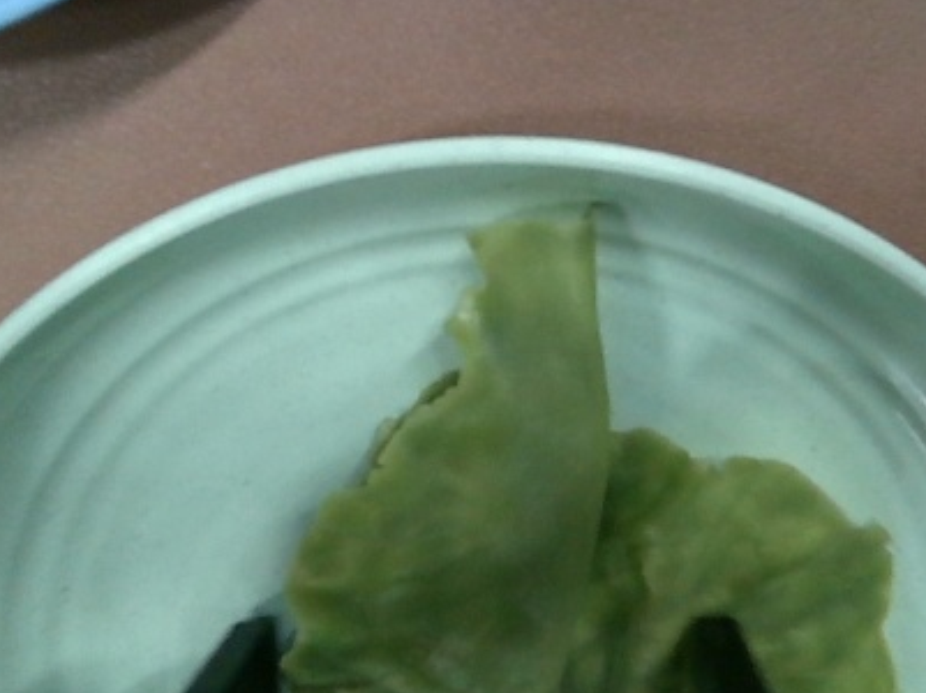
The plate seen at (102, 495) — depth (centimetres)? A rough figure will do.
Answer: 14cm.
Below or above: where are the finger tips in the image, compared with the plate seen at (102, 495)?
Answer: Below.
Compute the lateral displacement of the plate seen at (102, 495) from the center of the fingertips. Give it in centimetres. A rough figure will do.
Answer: Left by 6cm.
